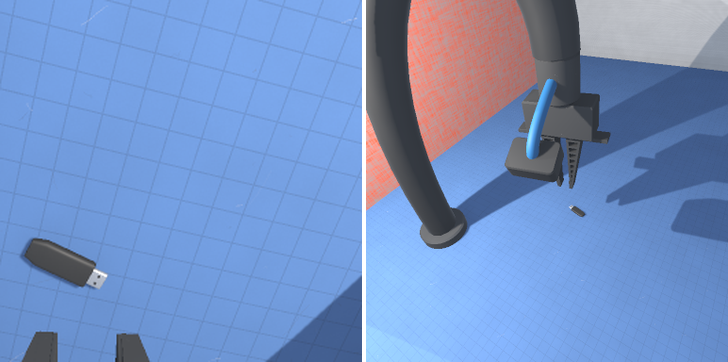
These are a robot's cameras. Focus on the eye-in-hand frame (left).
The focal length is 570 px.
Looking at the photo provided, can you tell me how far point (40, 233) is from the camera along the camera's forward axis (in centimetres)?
23.6

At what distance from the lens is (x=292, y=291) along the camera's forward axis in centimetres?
26.3

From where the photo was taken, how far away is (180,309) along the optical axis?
0.258 meters

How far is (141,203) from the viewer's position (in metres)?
0.238

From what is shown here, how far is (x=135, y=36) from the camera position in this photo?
0.216 meters

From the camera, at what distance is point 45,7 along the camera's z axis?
0.681 ft

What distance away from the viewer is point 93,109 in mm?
222

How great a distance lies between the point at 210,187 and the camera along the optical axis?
24.0 cm

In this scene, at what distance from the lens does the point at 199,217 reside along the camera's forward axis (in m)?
0.244
